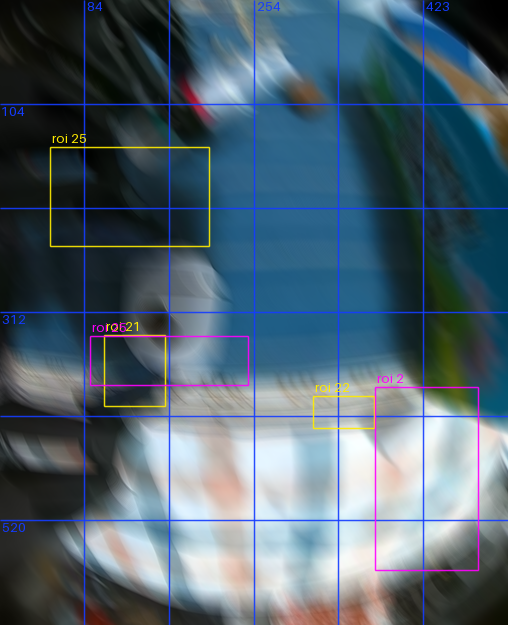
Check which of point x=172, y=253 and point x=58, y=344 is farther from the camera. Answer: point x=58, y=344
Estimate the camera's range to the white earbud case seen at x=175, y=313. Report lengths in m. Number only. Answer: 0.098
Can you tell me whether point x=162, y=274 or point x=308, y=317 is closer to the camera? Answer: point x=162, y=274
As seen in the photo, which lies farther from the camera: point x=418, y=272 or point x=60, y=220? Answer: point x=60, y=220
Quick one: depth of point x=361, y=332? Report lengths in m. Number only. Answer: 0.153
